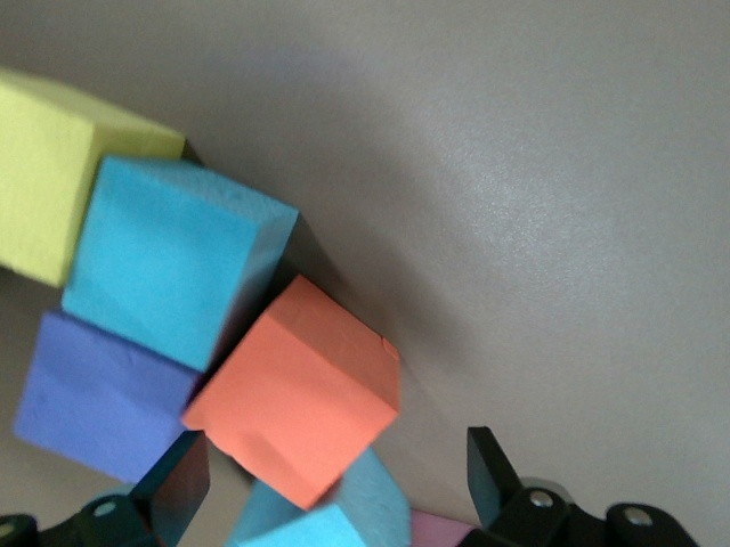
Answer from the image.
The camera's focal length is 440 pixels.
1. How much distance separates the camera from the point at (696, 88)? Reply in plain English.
Depth: 18.2 cm.
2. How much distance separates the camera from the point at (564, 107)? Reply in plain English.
Depth: 18.8 cm.
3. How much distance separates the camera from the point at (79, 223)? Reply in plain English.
Depth: 15.5 cm.
